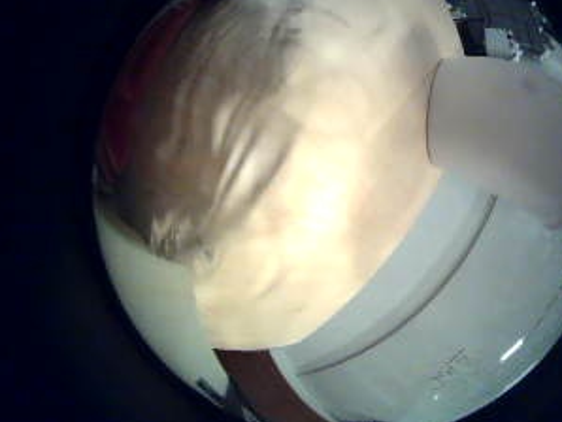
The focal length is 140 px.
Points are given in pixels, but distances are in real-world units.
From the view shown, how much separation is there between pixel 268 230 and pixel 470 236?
2.327 feet

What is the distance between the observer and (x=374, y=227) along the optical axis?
0.136 m

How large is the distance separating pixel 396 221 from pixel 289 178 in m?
0.163

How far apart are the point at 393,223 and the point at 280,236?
0.146 meters

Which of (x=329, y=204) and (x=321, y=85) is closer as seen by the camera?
(x=321, y=85)

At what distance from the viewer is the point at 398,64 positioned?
0.137 feet

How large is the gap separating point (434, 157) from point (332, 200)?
0.457 ft

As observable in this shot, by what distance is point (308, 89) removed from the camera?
0.057m

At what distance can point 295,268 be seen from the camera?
0.438ft

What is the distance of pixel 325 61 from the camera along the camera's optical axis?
47mm

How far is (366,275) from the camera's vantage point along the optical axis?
0.210 metres

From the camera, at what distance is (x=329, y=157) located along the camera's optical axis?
80 mm

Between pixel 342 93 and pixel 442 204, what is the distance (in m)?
0.682

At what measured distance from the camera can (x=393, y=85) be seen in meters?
0.053

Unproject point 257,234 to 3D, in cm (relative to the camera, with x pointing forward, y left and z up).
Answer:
(10.2, 1.6, -1.6)

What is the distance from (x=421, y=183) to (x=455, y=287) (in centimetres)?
59.1

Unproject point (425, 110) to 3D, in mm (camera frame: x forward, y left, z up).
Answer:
(63, -130, 98)

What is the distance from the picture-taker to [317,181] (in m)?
0.089

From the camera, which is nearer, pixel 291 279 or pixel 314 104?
pixel 314 104

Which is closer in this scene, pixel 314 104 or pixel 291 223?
pixel 314 104

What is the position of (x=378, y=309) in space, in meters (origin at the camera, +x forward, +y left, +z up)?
(0.528, -0.404, -0.528)
